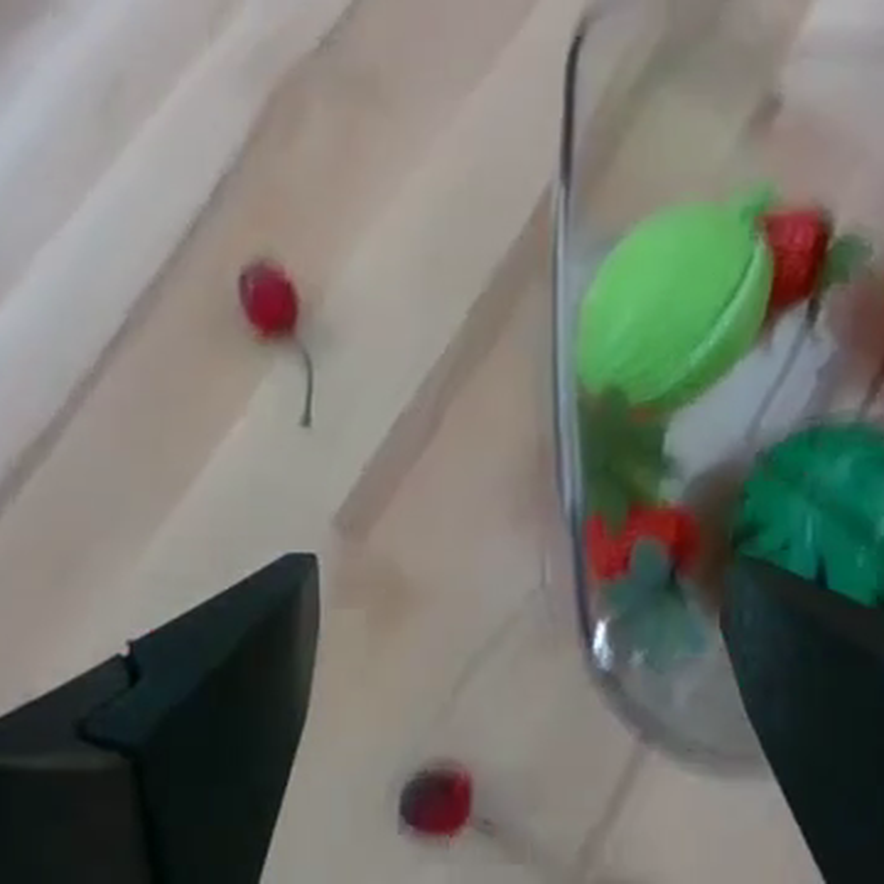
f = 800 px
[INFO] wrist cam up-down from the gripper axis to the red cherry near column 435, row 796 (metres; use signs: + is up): -0.114
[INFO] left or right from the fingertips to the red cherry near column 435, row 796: left
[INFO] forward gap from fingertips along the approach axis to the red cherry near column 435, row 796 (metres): 0.081
